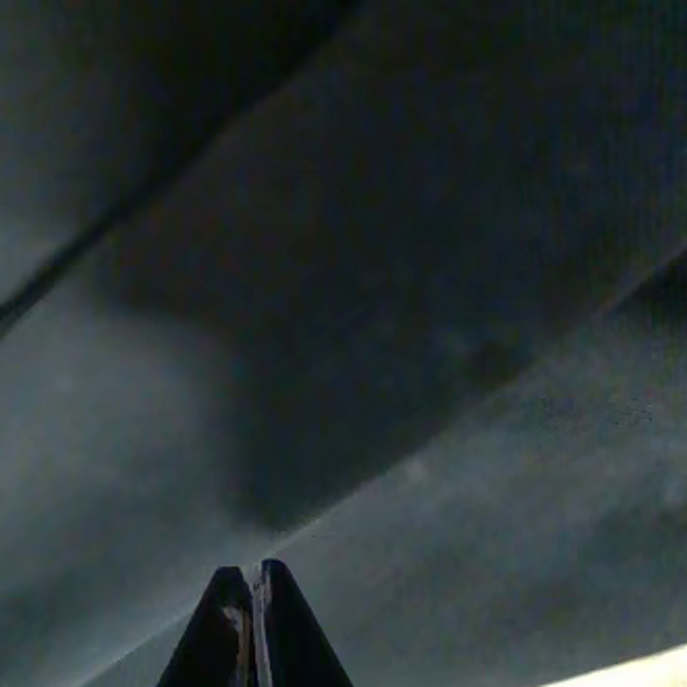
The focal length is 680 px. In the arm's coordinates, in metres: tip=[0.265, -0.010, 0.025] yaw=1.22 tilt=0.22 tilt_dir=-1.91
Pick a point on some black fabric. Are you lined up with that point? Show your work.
Black fabric: pixel (297, 382)
Where the gripper would land: (285, 489)
Error right in the picture: about 0.002 m
Error up in the picture: about 0.022 m
Picture right, in the arm's axes = (cos(yaw), sin(yaw)) = (cos(1.22), sin(1.22)) = (0.344, 0.939)
Picture up, in the arm's axes = (-sin(yaw), cos(yaw)) = (-0.939, 0.344)
Move = error right * picture right + error up * picture up = 0.002 * (0.344, 0.939) + 0.022 * (-0.939, 0.344) = (-0.020, 0.009) m
Goal = tip + move = (0.265, -0.010) + (-0.020, 0.009) = (0.245, -0.001) m
Distance to move = sqrt((-0.020)^2 + 0.009^2) = 0.022 m
Lined up (within 0.02 m)? 0.022 >= 0.02, so no
